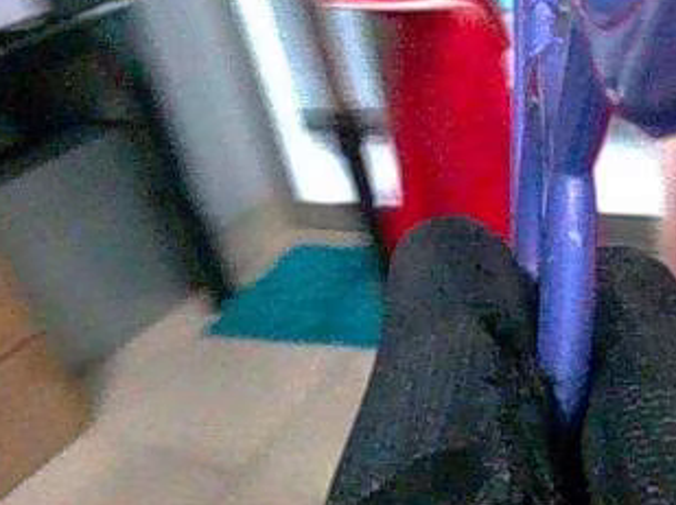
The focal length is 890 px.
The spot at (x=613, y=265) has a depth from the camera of 82 millimetres.
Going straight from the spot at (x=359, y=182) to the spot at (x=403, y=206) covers 122 millimetres.
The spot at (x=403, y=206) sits 532 millimetres from the camera.
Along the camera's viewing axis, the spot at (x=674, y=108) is 59 millimetres out.
